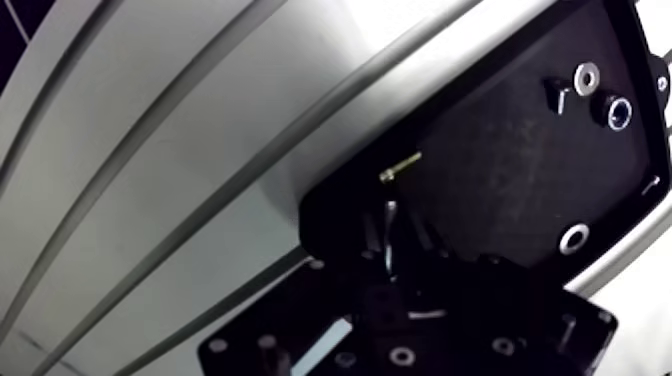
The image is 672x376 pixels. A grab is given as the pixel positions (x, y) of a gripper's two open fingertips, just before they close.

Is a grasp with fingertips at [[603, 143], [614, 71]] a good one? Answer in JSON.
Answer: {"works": true}

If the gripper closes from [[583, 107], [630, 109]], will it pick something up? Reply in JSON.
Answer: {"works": true}

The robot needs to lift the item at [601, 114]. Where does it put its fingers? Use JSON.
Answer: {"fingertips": [[593, 145], [620, 72]]}

